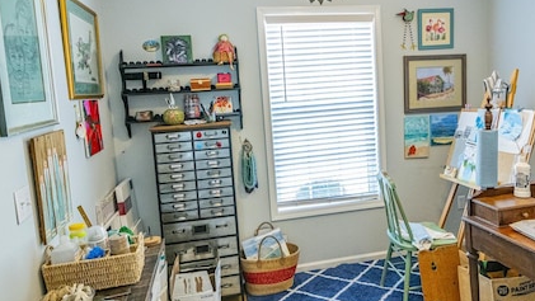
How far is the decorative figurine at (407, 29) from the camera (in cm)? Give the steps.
Endpoints: (405, 8), (406, 50)
Physical size ≈ 35.0 cm
Apparent size = √((406 − 405)² + (50 − 8)²) = 42 px
Focal length ≈ 380 px
Distance = focal length × physical size / apparent size = 380 × 35.0 / 42 = 316.7 cm
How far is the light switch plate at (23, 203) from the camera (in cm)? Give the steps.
Endpoints: (19, 187), (24, 222)
Physical size ≈ 12.4 cm
Apparent size = √((24 − 19)² + (222 − 187)²) = 35 px
Distance = focal length × physical size / apparent size = 380 × 12.4 / 35 = 134.6 cm
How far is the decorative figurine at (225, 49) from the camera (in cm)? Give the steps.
Endpoints: (224, 34), (224, 64)
Physical size ≈ 22.2 cm
Apparent size = 64 − 34 = 30 px
Distance = focal length × physical size / apparent size = 380 × 22.2 / 30 = 281.2 cm
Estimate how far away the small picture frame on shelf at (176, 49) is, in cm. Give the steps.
Endpoints: (161, 49), (192, 49)
Physical size ≈ 23.2 cm
Apparent size = 192 − 161 = 31 px
Distance = focal length × physical size / apparent size = 380 × 23.2 / 31 = 284.4 cm
